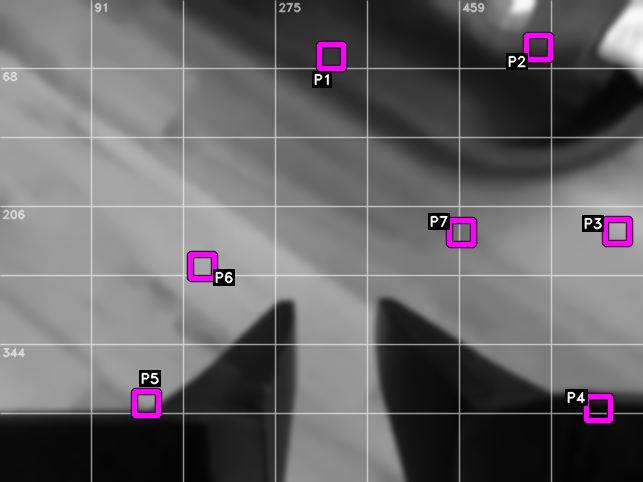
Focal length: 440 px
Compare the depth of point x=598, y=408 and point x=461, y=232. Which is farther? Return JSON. {"estimate": "point x=461, y=232"}
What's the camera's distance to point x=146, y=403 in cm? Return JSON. {"estimate_cm": 18.4}
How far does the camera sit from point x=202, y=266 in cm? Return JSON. {"estimate_cm": 19.2}
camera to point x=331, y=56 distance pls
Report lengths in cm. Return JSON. {"estimate_cm": 20.1}
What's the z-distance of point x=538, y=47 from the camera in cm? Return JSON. {"estimate_cm": 18.6}
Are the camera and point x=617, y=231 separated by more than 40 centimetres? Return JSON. {"estimate": false}
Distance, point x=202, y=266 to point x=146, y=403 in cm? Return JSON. {"estimate_cm": 6.4}
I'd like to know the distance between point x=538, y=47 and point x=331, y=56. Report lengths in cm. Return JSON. {"estimate_cm": 8.7}
